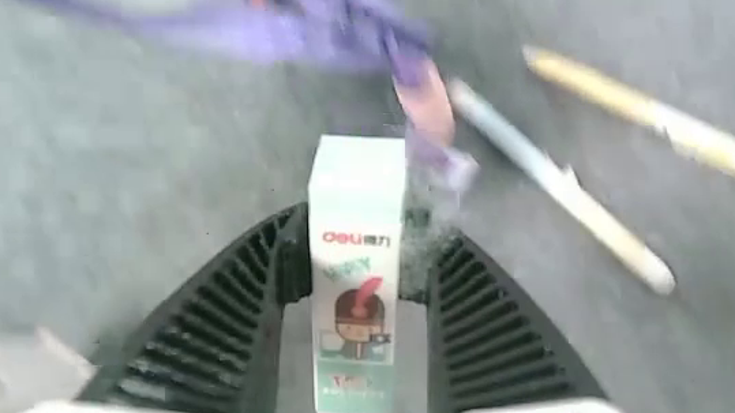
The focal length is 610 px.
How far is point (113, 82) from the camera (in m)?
0.368
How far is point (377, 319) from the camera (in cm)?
13.1
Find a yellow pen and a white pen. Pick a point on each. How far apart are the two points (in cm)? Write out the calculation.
Yellow pen: pixel (697, 139), depth ~ 31.7 cm
White pen: pixel (561, 183), depth ~ 31.9 cm
Gap in the image plane ~ 7.3 cm
Depth gap = 31.9 - 31.7 = 0.2 cm
Distance = sqrt(gap in the image plane**2 + depth gap**2) = sqrt(7.3**2 + 0.2**2) = 7.3 cm
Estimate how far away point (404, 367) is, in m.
0.288
